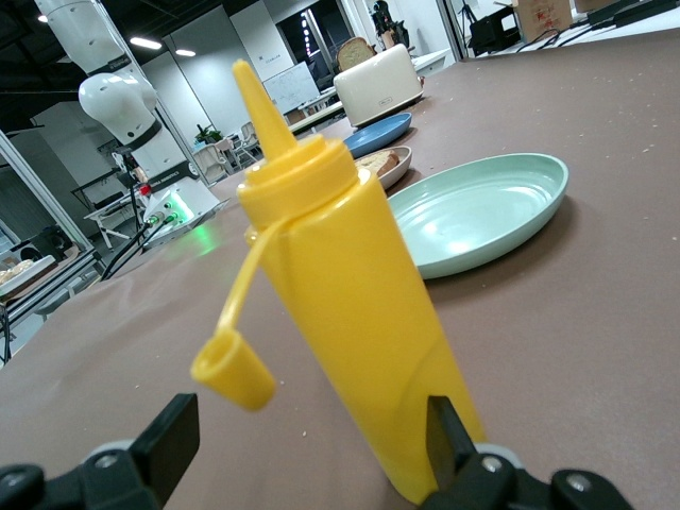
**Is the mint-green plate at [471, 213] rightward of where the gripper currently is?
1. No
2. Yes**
2

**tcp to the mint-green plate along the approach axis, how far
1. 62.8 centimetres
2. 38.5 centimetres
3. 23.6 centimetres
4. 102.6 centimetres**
3

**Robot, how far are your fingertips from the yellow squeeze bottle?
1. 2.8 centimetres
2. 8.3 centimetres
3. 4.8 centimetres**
2

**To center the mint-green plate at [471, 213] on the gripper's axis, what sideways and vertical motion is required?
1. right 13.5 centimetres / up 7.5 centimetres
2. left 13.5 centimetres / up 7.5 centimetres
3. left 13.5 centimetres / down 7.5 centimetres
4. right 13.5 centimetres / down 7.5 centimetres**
1

